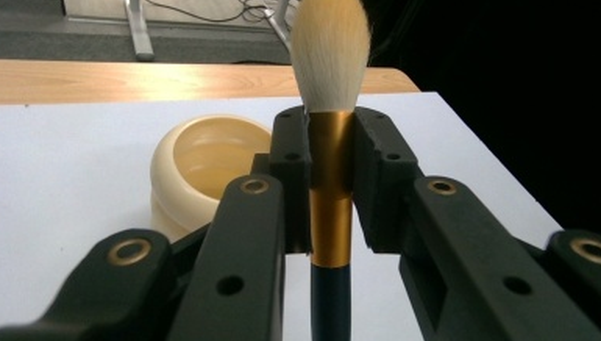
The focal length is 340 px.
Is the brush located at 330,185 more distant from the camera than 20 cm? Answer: no
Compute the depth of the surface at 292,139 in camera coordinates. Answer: ~9.4 cm
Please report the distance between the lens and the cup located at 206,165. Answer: ~28.7 cm
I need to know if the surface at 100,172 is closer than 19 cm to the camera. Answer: no
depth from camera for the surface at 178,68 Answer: ~46.8 cm
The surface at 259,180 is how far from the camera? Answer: ~8.0 cm
